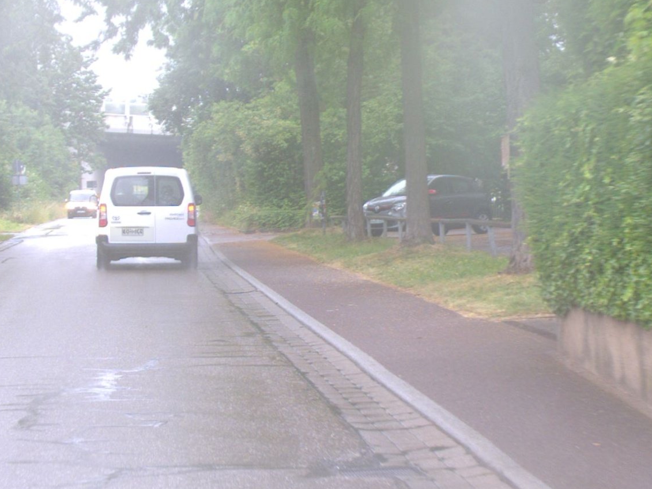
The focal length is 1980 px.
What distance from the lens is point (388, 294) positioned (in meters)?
24.8

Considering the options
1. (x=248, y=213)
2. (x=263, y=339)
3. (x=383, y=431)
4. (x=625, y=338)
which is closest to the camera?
(x=383, y=431)

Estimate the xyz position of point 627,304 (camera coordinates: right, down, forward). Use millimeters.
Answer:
(1920, 377, 12612)

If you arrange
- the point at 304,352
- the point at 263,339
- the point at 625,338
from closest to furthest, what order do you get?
the point at 625,338 → the point at 304,352 → the point at 263,339

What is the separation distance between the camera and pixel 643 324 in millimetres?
12315

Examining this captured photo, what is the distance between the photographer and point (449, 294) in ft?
74.5

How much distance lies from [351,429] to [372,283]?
49.0 ft

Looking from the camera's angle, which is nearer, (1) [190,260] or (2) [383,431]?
(2) [383,431]

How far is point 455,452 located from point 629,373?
2.15 meters

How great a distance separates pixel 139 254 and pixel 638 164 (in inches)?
927

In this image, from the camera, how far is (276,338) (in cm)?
1877

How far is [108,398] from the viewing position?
13611 millimetres

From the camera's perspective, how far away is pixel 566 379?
46.1ft

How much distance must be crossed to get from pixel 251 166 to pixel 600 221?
56824 mm

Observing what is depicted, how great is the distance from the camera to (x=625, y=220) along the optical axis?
1212 centimetres

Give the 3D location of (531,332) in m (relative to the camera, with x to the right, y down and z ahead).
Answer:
(1.84, 0.78, 17.75)

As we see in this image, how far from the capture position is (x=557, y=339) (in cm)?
1679

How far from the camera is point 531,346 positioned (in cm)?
1637

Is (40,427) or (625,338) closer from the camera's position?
(40,427)

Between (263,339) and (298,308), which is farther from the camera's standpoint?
(298,308)

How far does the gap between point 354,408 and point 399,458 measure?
2.02 meters

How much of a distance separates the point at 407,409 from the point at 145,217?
21160mm

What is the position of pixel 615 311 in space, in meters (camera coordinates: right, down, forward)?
(1.91, 0.44, 13.09)
